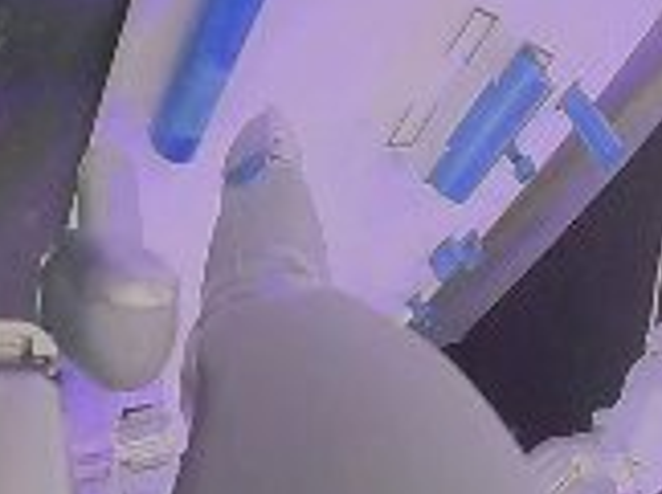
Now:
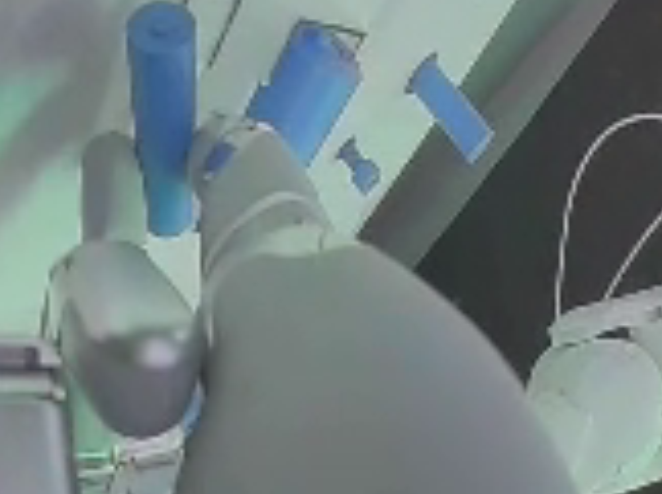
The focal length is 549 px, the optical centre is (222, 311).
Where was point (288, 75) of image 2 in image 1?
[511, 76]
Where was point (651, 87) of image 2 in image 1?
out of view
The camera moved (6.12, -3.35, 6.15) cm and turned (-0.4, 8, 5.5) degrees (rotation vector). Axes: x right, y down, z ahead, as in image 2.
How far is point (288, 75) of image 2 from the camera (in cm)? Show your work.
Match in image 1: (511, 76)
Lens distortion: too large to triangulate
Estimated depth ≈ 14.5 cm
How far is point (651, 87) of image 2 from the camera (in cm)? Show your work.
Match in image 1: out of view, so can't triangulate
Estimated depth ≈ 55.6 cm
